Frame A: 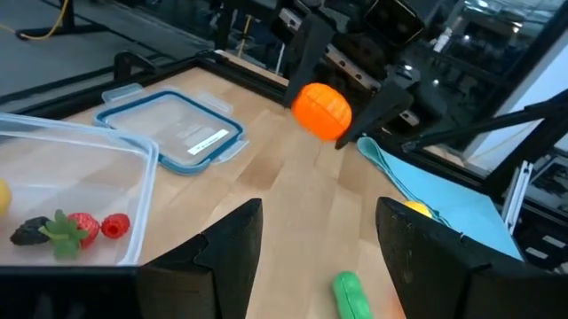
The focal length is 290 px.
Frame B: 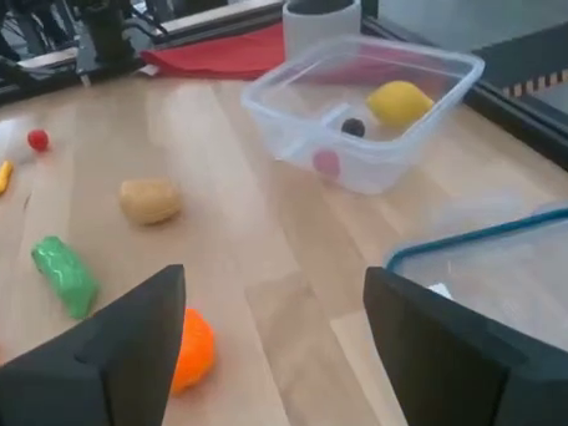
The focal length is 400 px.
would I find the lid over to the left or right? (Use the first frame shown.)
left
